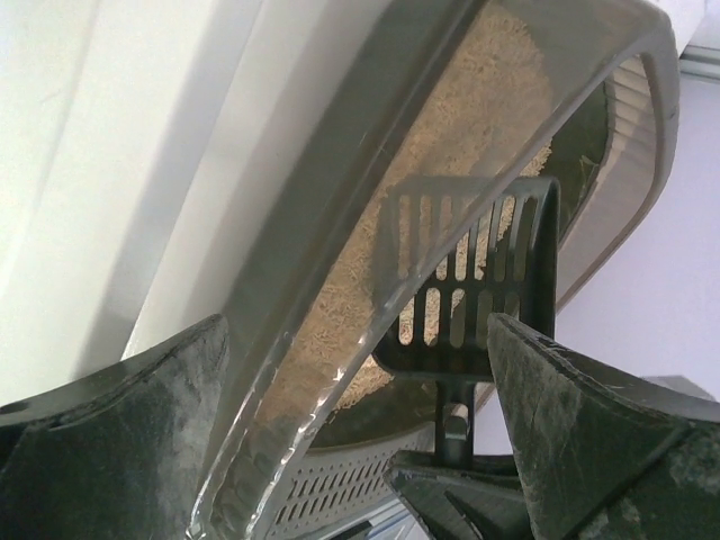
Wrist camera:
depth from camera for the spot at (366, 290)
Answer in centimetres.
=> Estimated at 17.2 centimetres.
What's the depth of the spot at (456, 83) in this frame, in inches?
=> 6.5 inches from the camera.
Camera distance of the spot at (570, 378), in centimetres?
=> About 9.0 centimetres from the camera.
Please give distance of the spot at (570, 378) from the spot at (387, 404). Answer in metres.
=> Roughly 0.329 metres.
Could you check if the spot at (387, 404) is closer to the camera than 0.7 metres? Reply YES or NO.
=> YES
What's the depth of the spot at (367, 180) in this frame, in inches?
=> 6.8 inches or so.
